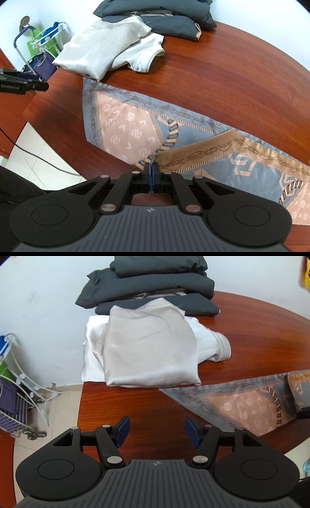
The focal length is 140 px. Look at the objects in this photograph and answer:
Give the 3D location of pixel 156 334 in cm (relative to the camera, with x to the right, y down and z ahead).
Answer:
(0.3, -9.0, 26.6)

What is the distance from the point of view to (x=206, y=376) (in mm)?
294

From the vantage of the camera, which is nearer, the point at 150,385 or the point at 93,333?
the point at 150,385

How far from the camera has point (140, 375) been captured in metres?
0.226

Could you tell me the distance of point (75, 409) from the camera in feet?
3.614

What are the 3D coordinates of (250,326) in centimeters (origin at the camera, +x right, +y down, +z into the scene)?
(33.8, -19.8, 40.9)

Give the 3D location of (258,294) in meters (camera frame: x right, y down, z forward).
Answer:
(0.577, -0.501, 0.551)

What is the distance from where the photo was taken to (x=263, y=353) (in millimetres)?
336

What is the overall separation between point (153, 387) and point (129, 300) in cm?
30.3

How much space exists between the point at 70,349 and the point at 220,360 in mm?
888

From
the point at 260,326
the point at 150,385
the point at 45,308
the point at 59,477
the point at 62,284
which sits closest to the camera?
the point at 59,477

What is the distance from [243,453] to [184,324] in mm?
280

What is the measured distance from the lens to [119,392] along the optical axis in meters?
0.279

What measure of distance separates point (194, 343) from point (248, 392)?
0.516 ft

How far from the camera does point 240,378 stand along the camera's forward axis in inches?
11.40

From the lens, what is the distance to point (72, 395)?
1166mm

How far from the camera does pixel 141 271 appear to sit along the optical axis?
0.339 meters

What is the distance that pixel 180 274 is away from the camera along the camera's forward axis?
35.9 centimetres

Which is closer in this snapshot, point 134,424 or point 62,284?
point 134,424

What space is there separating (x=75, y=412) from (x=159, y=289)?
44.24 inches

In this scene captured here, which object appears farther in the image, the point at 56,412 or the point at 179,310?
the point at 56,412

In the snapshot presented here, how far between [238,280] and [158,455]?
0.808 meters

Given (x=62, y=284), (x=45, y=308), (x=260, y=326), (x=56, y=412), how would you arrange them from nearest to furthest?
(x=260, y=326), (x=62, y=284), (x=45, y=308), (x=56, y=412)
